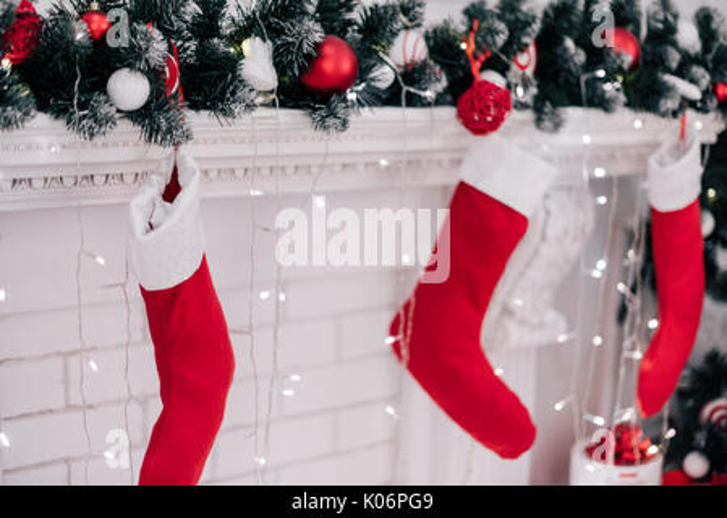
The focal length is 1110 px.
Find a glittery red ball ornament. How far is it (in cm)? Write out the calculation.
Pixel: (332, 67)
Opposite edges: (318, 91), (345, 42)
Apparent size = √((345 − 318)² + (91 − 42)²) = 56 px
True size ≈ 6.6 cm
Depth = focal length × true size / apparent size = 1110 × 6.6 / 56 = 130.8 cm
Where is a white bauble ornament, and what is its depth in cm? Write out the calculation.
Pixel: (258, 65)
Opposite edges: (253, 38), (264, 91)
Apparent size = √((264 − 253)² + (91 − 38)²) = 54 px
True size ≈ 6.3 cm
Depth = focal length × true size / apparent size = 1110 × 6.3 / 54 = 129.5 cm
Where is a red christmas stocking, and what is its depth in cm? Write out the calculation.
Pixel: (180, 329)
Opposite edges: (170, 161), (190, 484)
Apparent size = √((190 − 170)² + (484 − 161)²) = 324 px
True size ≈ 37.6 cm
Depth = focal length × true size / apparent size = 1110 × 37.6 / 324 = 128.8 cm
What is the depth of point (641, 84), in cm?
155.9
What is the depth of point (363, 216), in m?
1.592
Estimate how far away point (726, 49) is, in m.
1.618
